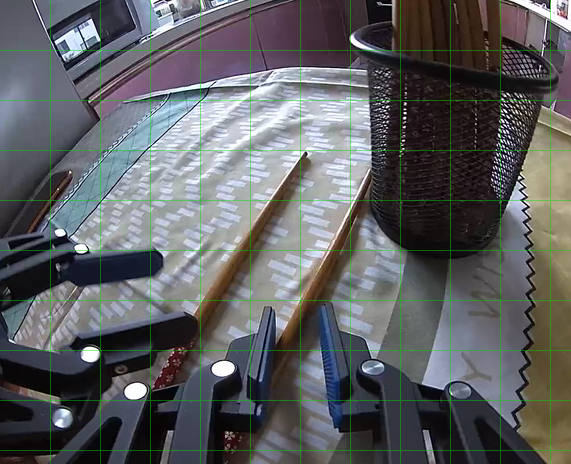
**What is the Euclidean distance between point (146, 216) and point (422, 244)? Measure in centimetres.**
19.6 cm

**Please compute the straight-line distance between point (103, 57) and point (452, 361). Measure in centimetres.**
103.7 cm

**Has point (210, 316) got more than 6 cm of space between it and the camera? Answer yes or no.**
Yes

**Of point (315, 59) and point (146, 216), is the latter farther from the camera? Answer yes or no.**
No

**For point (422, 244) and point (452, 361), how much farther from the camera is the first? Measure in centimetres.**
3.4 cm

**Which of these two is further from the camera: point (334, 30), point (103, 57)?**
Point (334, 30)

